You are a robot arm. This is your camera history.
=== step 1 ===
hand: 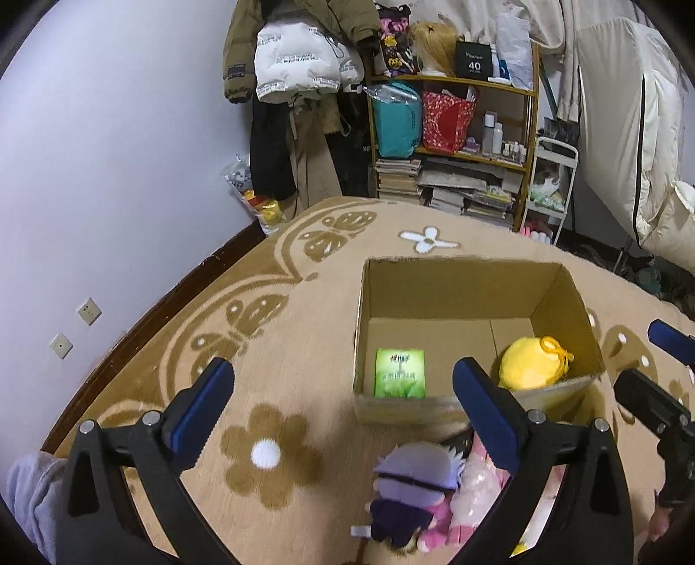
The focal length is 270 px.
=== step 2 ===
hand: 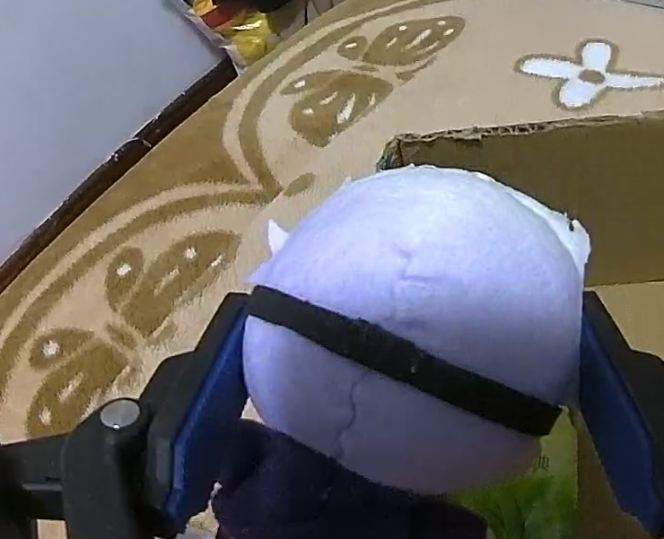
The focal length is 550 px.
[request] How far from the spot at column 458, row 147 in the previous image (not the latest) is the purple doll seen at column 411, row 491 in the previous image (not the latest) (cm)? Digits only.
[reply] 113.2
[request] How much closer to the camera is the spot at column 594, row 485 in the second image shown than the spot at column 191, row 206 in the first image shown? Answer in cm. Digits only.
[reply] 81.0
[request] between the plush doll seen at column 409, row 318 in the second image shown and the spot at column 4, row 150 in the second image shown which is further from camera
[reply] spot at column 4, row 150 in the second image shown
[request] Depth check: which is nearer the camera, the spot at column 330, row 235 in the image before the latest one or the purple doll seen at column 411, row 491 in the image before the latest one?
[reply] purple doll seen at column 411, row 491 in the image before the latest one
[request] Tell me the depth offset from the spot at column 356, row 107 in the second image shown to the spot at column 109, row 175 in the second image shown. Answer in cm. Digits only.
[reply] 75.3
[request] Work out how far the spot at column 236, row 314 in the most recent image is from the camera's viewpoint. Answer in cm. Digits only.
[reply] 10.8
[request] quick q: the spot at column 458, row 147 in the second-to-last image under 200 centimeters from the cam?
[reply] Yes
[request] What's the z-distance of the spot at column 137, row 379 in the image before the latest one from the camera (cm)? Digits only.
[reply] 31.2
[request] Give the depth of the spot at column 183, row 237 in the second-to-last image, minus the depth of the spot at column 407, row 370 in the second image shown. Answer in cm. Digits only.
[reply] 93.7
